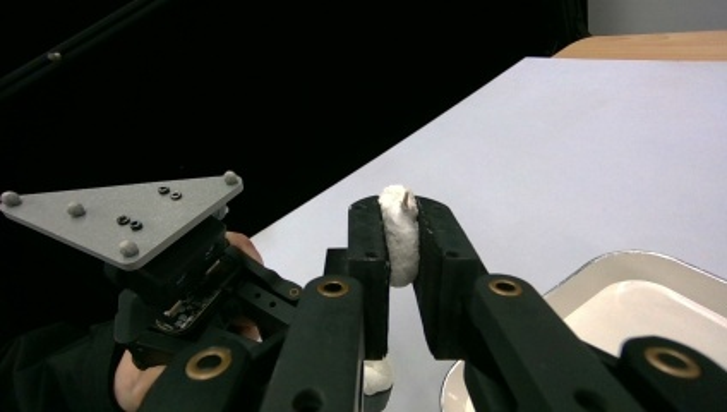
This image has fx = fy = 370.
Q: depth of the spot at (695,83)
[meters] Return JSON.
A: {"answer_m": 0.323}
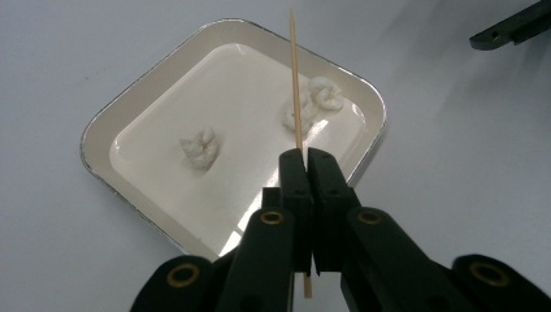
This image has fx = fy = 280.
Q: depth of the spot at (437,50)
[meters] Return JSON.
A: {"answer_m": 0.226}
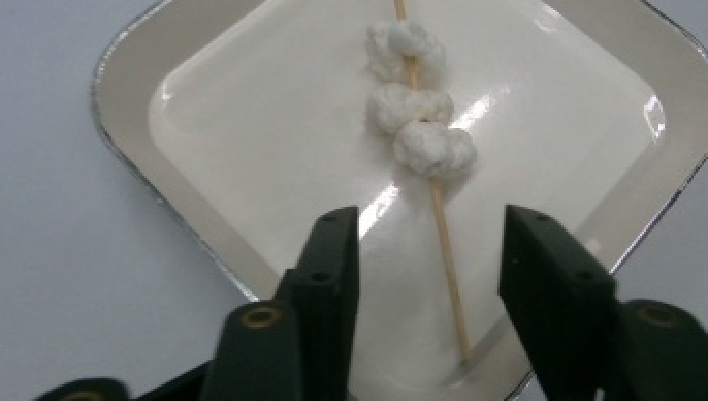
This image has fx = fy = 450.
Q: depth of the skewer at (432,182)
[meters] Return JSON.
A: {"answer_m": 0.139}
